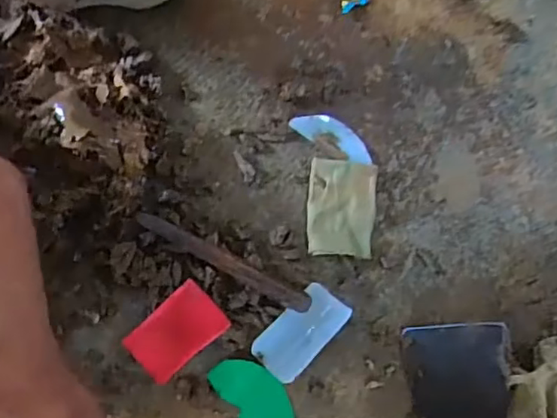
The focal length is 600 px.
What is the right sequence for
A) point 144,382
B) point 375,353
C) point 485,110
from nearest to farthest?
point 144,382 < point 375,353 < point 485,110

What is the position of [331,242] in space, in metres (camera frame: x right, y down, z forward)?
(0.040, 0.027, 0.484)

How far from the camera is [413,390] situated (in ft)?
1.58

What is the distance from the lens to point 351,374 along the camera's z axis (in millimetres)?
478

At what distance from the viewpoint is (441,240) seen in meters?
0.51

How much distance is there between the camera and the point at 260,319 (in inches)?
18.15

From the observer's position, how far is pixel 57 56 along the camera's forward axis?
1.449 ft

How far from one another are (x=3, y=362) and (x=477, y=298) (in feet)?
1.33

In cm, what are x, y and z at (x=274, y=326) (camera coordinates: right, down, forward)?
(-0.4, 9.0, 46.1)

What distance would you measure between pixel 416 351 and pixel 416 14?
0.28 m

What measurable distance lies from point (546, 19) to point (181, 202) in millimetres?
357

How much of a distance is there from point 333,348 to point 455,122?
0.21 meters

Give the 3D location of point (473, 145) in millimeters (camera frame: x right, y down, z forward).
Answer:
(157, -52, 532)

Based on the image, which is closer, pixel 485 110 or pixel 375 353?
pixel 375 353

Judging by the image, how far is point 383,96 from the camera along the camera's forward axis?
0.52 meters

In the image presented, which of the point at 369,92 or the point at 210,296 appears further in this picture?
the point at 369,92

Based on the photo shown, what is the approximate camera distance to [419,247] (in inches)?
19.88

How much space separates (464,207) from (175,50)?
269mm

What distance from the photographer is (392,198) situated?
19.90 inches

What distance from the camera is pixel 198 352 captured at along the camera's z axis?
0.44 m

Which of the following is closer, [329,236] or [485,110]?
[329,236]

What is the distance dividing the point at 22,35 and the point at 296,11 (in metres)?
0.22

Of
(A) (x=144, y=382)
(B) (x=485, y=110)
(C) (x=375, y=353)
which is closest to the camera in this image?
(A) (x=144, y=382)
